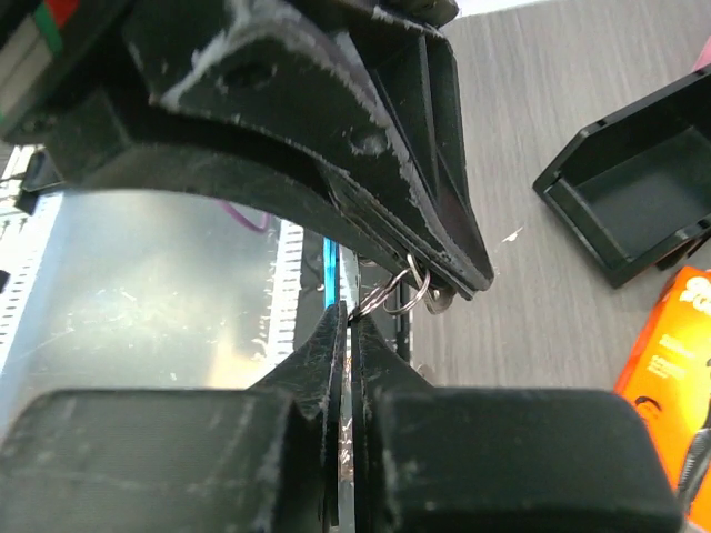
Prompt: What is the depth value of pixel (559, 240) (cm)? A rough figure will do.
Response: 40 cm

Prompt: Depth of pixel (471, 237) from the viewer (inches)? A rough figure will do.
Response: 5 in

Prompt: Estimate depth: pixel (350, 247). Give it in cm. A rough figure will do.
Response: 12 cm

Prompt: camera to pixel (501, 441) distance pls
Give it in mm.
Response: 32 mm

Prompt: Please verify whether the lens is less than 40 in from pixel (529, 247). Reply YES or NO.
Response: YES

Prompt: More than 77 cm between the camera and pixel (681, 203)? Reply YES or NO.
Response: NO

